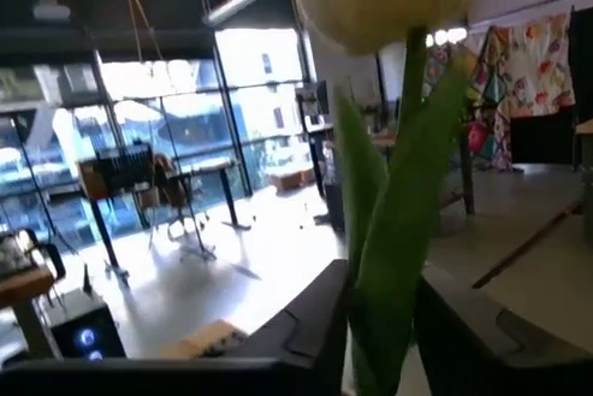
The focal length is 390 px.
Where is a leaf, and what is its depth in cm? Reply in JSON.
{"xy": [393, 256], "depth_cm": 9.2}
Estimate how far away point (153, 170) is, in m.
3.983
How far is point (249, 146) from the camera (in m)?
5.130
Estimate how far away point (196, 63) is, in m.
4.749
